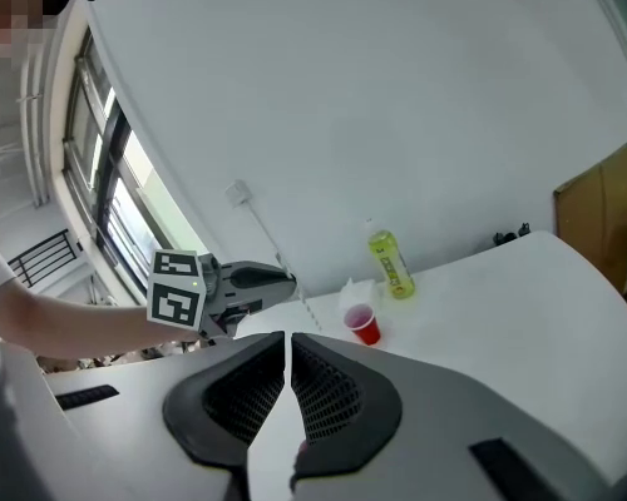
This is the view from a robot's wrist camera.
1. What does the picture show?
A gripper's view of a white table by a wall, with a red cup, a bottle of yellow liquid, and another hand-held gripper with a marker block at the left.
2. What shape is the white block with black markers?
Roughly a cube
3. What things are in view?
A red cup, a yellow bottle, a white table, two grippers, a person's arm, a window, a power cord and a brown box-like object.
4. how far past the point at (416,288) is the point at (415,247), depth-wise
15.2 centimeters.
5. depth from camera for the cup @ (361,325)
40.0 centimeters.
